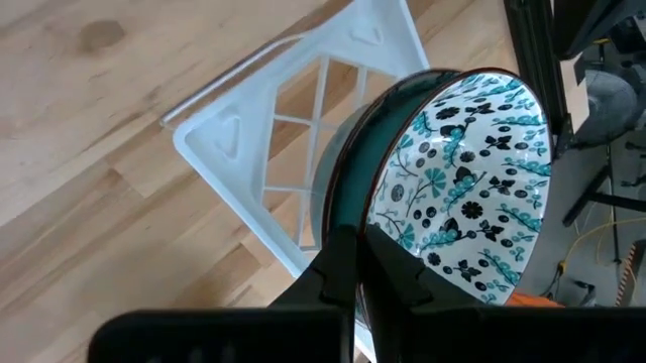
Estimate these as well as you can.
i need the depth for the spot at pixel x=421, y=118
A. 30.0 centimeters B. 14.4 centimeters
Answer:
B. 14.4 centimeters
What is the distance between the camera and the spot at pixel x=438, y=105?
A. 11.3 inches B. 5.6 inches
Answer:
B. 5.6 inches
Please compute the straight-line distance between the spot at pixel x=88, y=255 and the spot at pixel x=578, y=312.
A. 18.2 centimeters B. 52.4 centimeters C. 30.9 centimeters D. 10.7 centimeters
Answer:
C. 30.9 centimeters
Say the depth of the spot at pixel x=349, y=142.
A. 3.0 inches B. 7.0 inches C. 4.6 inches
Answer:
C. 4.6 inches
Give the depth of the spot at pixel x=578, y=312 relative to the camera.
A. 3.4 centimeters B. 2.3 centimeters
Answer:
A. 3.4 centimeters
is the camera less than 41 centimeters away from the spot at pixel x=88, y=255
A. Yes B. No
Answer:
A. Yes
